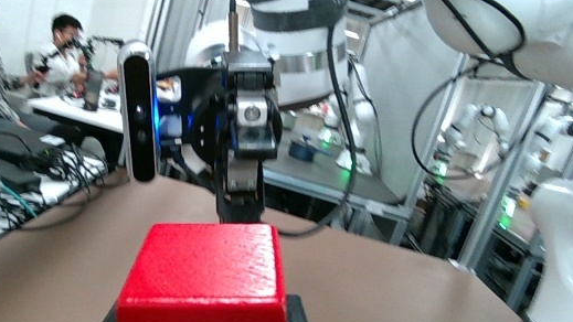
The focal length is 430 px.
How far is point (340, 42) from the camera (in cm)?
45.7
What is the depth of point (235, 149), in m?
0.335
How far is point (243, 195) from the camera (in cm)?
36.6
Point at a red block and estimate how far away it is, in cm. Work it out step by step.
Pixel: (201, 304)
Opposite edges: (117, 319), (285, 319)
Size in the image = 285 - 117 = 168 px
True size ≈ 4.8 cm
Depth = focal length * true size / size in the image = 430 * 4.8 / 168 = 12.3 cm
